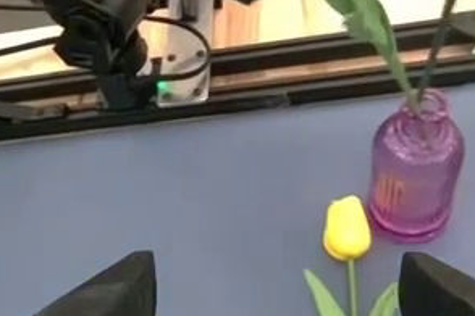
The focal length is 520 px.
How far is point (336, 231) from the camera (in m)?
0.393
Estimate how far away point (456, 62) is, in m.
0.479
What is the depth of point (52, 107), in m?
0.541
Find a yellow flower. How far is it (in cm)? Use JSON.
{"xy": [349, 231], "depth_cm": 38.9}
